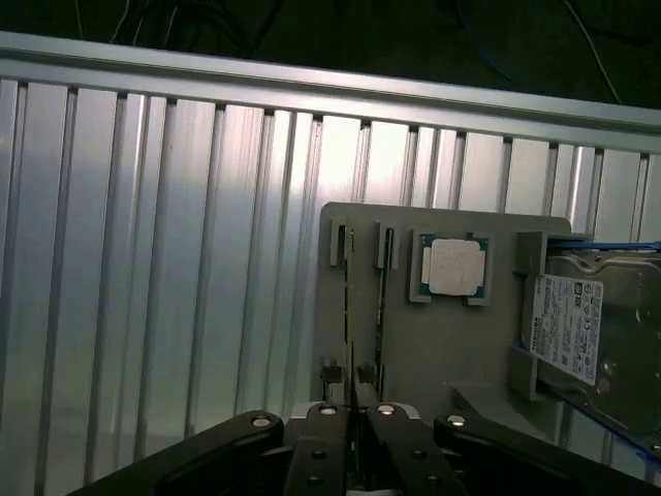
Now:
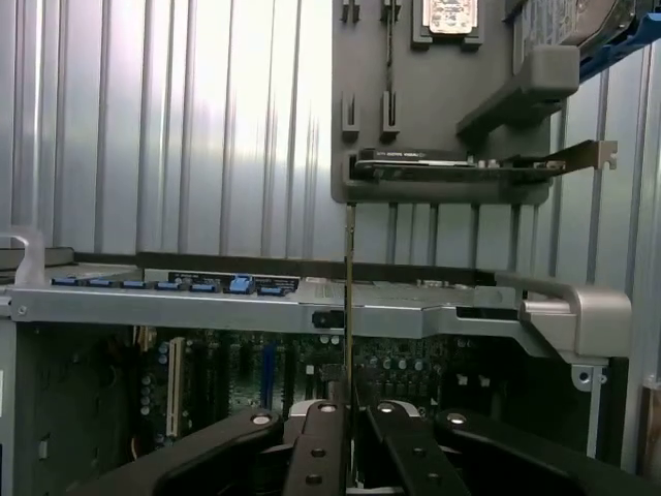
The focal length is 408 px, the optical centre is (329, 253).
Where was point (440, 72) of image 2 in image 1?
[438, 329]
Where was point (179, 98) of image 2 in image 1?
[135, 342]
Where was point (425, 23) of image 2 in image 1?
[423, 281]
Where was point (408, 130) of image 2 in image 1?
[398, 396]
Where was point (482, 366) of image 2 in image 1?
out of view
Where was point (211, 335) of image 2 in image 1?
out of view
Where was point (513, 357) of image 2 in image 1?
out of view
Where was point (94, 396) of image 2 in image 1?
out of view
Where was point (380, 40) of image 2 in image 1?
[371, 291]
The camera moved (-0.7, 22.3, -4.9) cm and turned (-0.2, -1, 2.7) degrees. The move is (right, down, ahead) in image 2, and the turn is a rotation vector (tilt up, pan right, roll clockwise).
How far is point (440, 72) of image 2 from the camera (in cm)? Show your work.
Same point in image 1: (438, 329)
Lens distortion: small
Without the rotation = (438, 329) rotated by (0.2, 1, -2.7) degrees = (449, 322)
Shift in y = 322 - 72 = 250 px
Pixels from centre = 322 - 253 = 69 px
Depth = (focal length * move down - pixels from centre * move ahead) / shift = (408 * 22.3 - 69 * (-4.9)) / 250 = (9098.4 - (-338.1)) / 250 = 9436.5 / 250 = 37.7 cm
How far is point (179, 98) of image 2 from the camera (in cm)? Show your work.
Same point in image 1: (135, 342)
Lens distortion: small
Without the rotation = (135, 342) rotated by (0.2, 1, -2.7) degrees = (148, 349)
Shift in y = 349 - 98 = 251 px
Pixels from centre = 349 - 253 = 96 px
Depth = (focal length * move down - pixels from centre * move ahead) / shift = (408 * 22.3 - 96 * (-4.9)) / 251 = (9098.4 - (-470.4)) / 251 = 9568.8 / 251 = 38.1 cm
